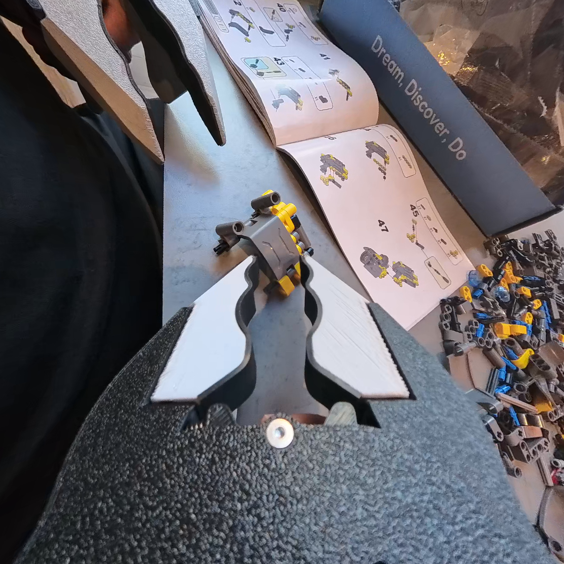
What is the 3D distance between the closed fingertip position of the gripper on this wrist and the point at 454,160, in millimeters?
220

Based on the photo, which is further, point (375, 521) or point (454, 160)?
point (454, 160)

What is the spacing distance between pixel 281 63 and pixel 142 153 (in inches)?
6.01

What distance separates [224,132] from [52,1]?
8.4cm

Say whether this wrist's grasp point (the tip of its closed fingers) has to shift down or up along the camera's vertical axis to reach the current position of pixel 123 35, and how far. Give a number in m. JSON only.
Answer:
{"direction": "up", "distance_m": 0.146}

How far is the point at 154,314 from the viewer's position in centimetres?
16.1

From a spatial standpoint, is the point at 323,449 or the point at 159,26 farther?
the point at 159,26

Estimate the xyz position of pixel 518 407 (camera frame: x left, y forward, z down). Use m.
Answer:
(-0.190, 0.190, 0.101)

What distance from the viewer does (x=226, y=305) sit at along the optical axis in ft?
0.312

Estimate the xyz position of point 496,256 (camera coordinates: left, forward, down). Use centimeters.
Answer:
(-22.1, 24.4, -2.6)

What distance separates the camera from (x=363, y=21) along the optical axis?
0.238 m

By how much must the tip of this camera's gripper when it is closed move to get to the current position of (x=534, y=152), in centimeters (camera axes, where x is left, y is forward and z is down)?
(-21.0, 4.3, -9.3)

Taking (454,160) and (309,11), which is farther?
(309,11)

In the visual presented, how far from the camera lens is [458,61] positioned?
21.4 cm

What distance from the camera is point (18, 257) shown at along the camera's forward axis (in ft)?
0.334

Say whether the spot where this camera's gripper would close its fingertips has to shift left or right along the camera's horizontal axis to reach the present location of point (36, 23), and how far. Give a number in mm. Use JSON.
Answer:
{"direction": "left", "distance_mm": 107}

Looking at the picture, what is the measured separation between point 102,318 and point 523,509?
307 mm

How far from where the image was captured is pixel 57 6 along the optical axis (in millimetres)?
101

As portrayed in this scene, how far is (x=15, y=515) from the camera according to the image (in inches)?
4.82

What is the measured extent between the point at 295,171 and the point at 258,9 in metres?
0.193

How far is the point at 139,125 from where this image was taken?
0.411ft

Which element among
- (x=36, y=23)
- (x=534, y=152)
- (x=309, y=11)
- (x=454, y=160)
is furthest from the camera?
(x=309, y=11)

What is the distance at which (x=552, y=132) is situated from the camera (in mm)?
189

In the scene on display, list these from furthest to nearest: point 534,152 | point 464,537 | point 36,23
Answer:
point 534,152 > point 36,23 > point 464,537

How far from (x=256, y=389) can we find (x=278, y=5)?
38.2cm

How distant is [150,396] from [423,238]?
0.239 metres

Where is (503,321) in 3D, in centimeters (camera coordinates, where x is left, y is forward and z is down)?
(-19.9, 21.3, 3.5)
